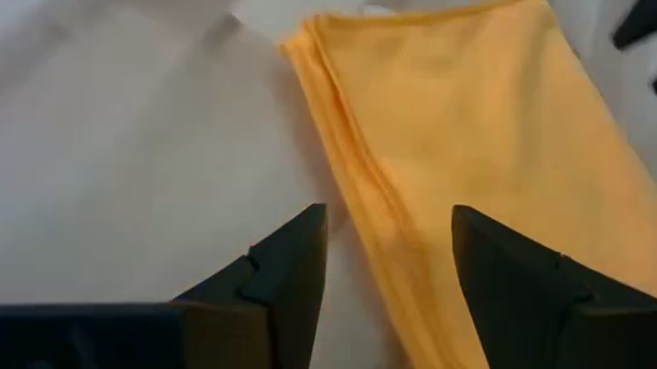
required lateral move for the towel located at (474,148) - right
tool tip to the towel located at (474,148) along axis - 6.2cm
